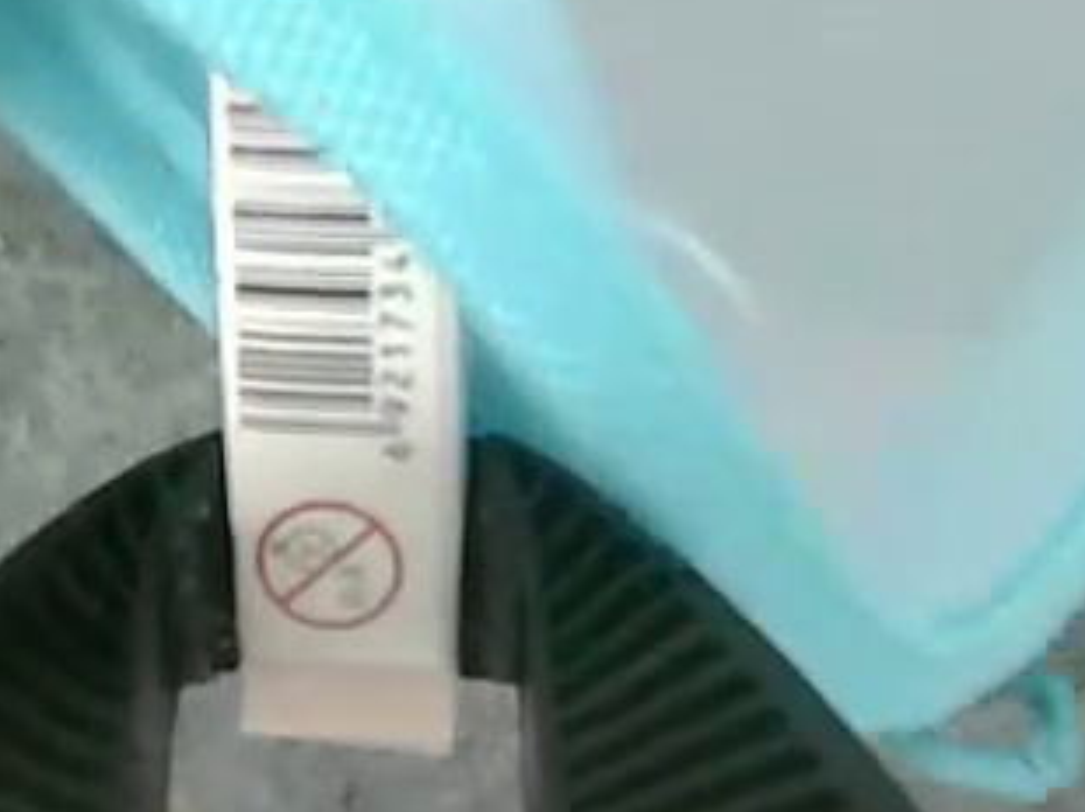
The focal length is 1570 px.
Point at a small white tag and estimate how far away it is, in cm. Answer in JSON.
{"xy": [309, 313], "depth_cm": 11.5}
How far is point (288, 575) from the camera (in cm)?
12.2
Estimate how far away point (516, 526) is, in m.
0.12
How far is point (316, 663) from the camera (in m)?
0.12
